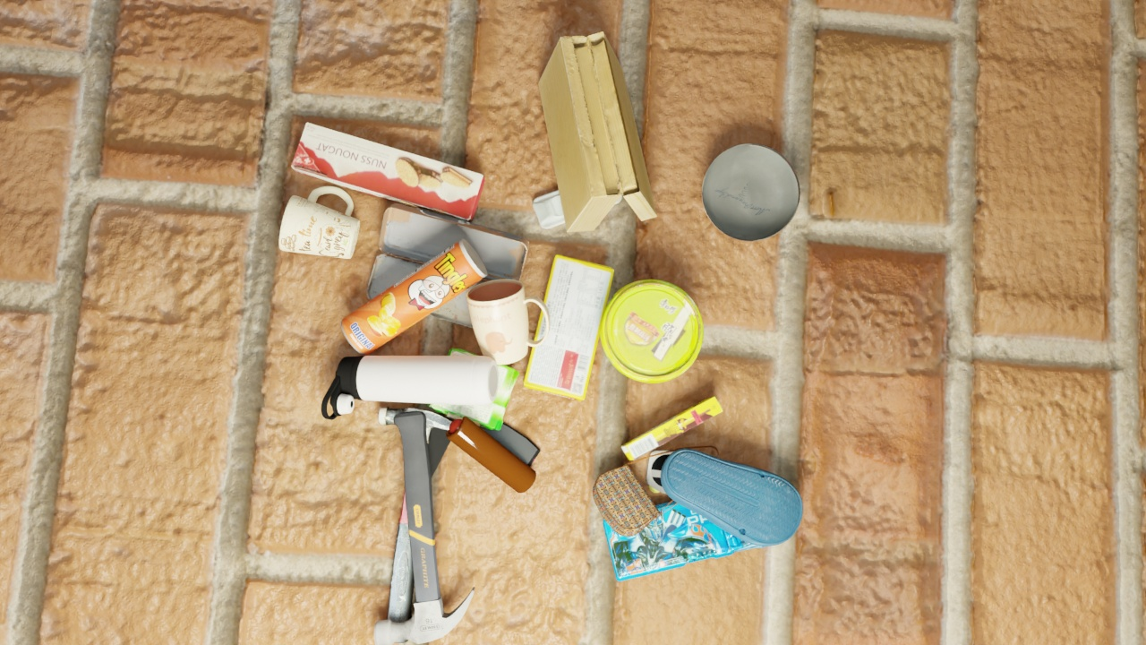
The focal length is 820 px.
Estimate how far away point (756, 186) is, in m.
1.213
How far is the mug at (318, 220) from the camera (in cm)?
119.6
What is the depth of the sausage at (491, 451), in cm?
116.0
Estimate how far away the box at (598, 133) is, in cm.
118.2
